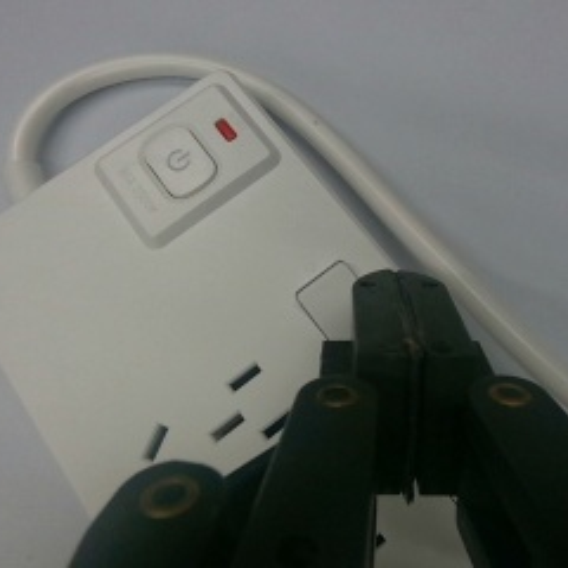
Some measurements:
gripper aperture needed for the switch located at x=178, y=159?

1.2 cm

